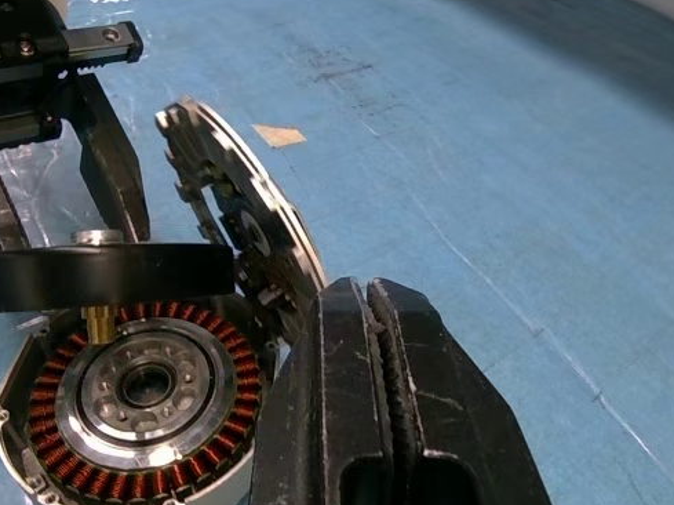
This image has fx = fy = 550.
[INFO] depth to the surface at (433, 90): 0.420 meters
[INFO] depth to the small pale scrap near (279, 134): 0.350 meters
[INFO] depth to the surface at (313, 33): 0.465 meters
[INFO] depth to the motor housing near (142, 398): 0.178 meters
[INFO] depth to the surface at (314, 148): 0.344 meters
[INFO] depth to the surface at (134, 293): 0.131 meters
